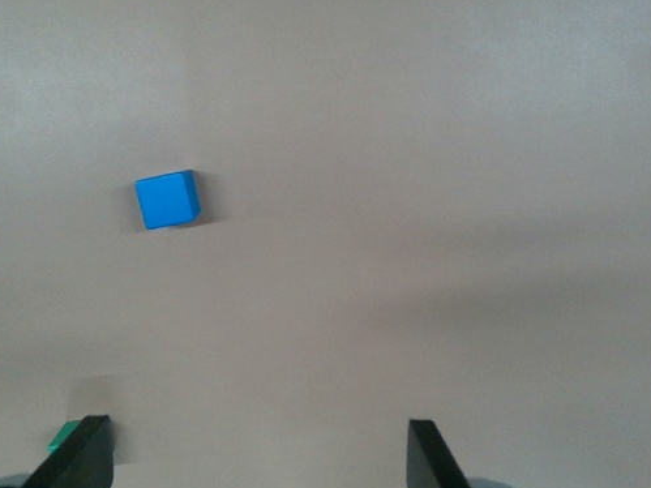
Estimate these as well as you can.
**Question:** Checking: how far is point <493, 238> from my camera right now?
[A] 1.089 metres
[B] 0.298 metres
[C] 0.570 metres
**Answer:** [C] 0.570 metres

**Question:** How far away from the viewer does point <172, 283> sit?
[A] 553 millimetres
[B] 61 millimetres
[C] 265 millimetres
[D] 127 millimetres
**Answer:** [A] 553 millimetres

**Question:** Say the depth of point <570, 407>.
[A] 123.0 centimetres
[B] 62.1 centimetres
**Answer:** [B] 62.1 centimetres

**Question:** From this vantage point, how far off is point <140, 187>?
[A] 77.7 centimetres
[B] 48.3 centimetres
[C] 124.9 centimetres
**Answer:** [B] 48.3 centimetres

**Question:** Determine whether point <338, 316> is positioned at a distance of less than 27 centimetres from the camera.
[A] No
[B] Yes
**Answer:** [A] No

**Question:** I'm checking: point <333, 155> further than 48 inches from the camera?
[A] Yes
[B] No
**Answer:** [B] No

